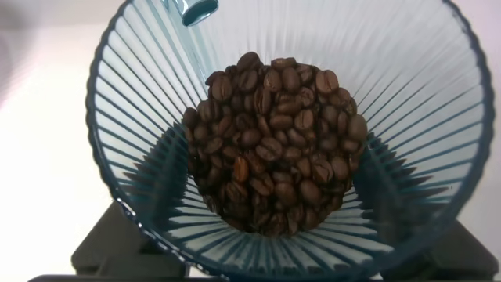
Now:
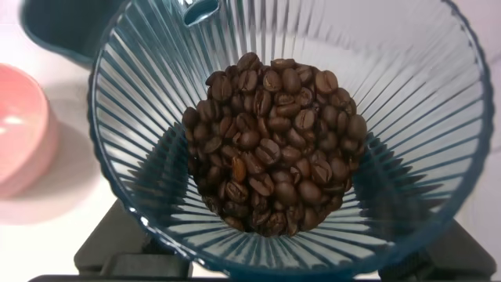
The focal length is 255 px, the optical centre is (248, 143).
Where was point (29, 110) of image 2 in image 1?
out of view
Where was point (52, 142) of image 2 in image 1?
out of view
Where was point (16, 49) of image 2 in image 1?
out of view
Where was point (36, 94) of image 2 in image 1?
out of view
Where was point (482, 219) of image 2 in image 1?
out of view
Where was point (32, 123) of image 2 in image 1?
out of view
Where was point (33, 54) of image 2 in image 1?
out of view
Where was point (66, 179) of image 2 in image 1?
out of view
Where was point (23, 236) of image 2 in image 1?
out of view
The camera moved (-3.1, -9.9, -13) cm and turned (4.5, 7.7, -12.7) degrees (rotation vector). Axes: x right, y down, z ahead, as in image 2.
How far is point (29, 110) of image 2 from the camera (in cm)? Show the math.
In image 1: out of view, so can't triangulate
Estimated depth ≈ 28.8 cm
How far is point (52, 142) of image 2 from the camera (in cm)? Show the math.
In image 1: out of view, so can't triangulate
Estimated depth ≈ 26.2 cm
